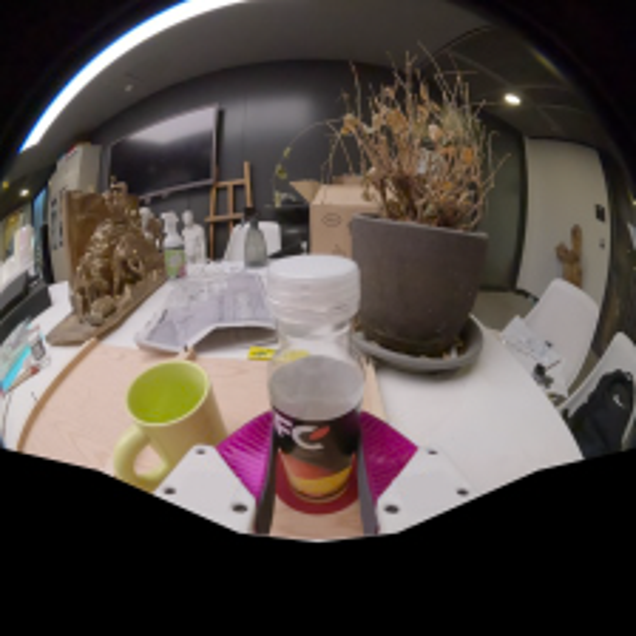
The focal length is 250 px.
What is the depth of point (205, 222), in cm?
216.5
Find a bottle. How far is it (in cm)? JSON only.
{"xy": [316, 376], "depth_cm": 9.5}
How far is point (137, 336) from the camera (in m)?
0.352
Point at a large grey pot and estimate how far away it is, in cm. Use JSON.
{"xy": [421, 282], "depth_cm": 29.1}
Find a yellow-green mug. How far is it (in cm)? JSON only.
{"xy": [174, 407], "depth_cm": 20.4}
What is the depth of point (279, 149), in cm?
188.9
